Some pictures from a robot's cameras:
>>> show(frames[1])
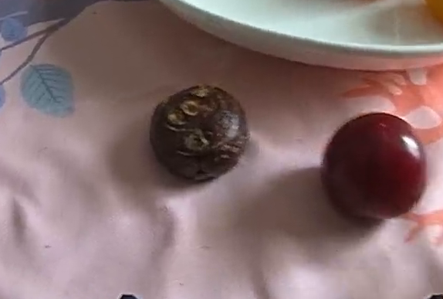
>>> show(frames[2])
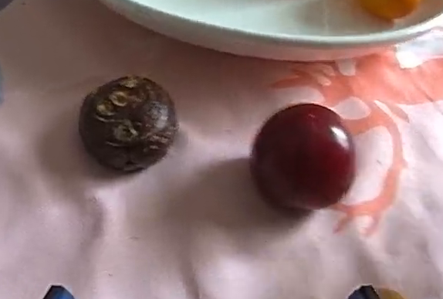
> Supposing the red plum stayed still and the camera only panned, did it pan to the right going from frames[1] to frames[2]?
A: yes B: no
A
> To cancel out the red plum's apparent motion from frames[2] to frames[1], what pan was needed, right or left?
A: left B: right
B
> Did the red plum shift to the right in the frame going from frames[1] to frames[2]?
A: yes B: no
B
